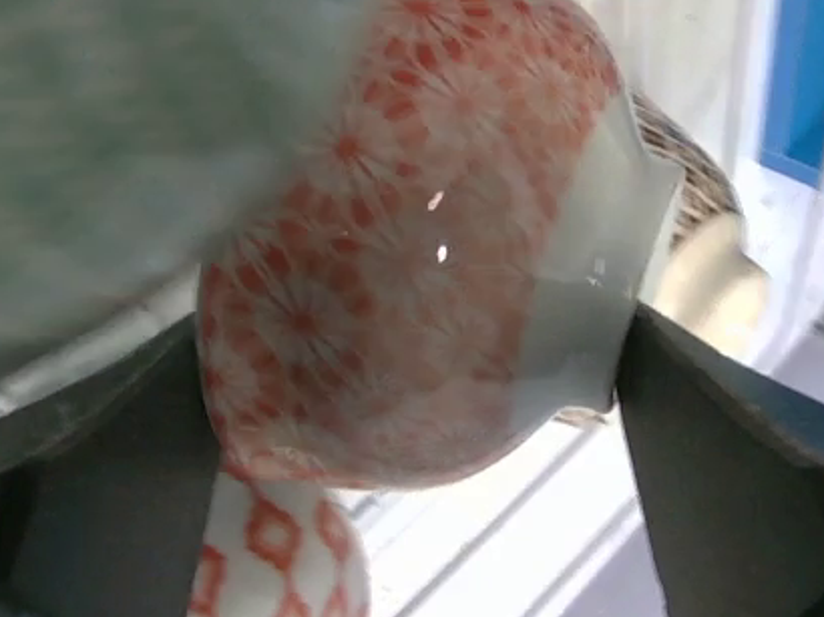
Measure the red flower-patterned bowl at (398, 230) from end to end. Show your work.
Actual size ≈ 8.1 cm
Edge pixels: (316, 480), (597, 30)
Size in the image = √((597 − 316)² + (480 − 30)²) = 531 px
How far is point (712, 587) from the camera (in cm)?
9.7
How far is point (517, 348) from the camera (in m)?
0.110
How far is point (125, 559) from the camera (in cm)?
9.6
